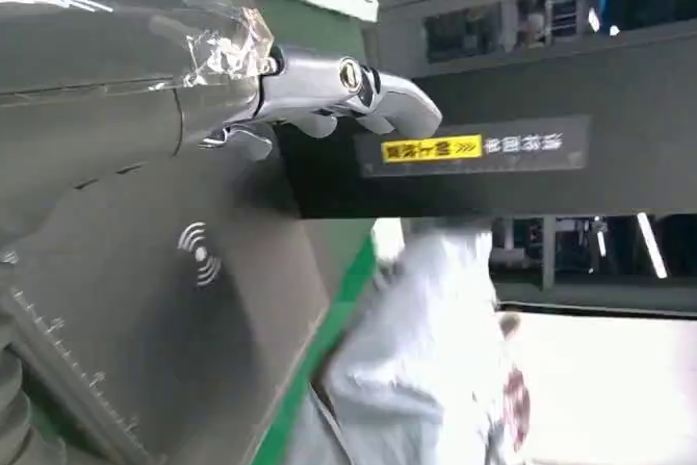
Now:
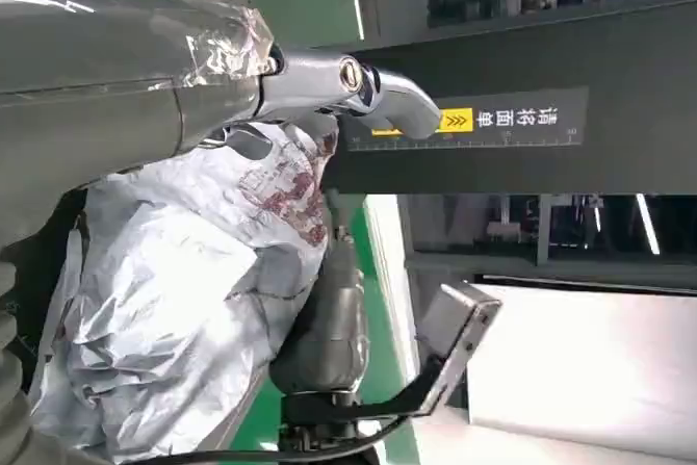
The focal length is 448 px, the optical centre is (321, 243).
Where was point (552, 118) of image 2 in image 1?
[557, 143]
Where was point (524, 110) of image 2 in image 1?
[530, 136]
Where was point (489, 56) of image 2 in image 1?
[494, 87]
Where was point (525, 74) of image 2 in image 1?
[529, 102]
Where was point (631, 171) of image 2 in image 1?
[634, 189]
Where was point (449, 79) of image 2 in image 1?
[455, 109]
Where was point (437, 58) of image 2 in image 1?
[445, 89]
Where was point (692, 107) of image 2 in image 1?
[687, 130]
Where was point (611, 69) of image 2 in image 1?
[609, 96]
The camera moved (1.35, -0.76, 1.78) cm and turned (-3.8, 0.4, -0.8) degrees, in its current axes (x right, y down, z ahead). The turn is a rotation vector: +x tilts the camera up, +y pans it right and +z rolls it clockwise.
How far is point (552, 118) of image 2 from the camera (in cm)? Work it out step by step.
Same point in image 1: (557, 143)
Lens distortion: small
Corrected for the turn = (557, 143) rotated by (3.8, -0.4, 0.8) degrees = (559, 115)
Shift in x = 559 - 552 = 7 px, too small to triangulate
Estimated depth ≈ 36.6 cm
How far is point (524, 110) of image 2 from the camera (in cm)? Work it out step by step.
Same point in image 1: (530, 136)
Lens distortion: small
Corrected for the turn = (530, 136) rotated by (3.8, -0.4, 0.8) degrees = (532, 107)
Shift in x = 532 - 524 = 8 px, too small to triangulate
Estimated depth ≈ 37.1 cm
